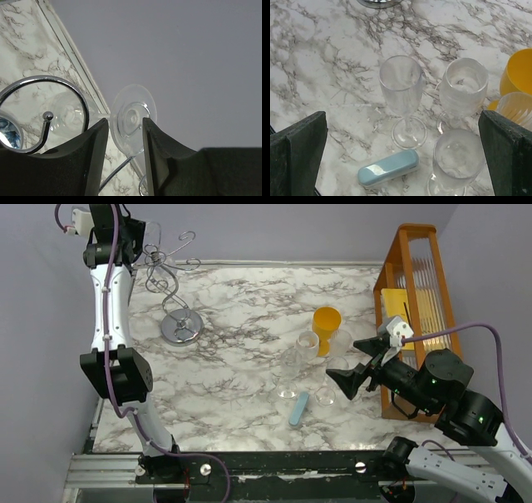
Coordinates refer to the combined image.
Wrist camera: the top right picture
In terms of distance to the camera, which is greater: the blue case at x=387, y=168 or the marble table at x=304, y=43?
It's the marble table.
What would you say the width of the blue case at x=387, y=168 is in centimeters?
3.6 cm, roughly.
What's the real length of the blue case at x=387, y=168, longest dimension in centimeters?
Roughly 10.6 cm.
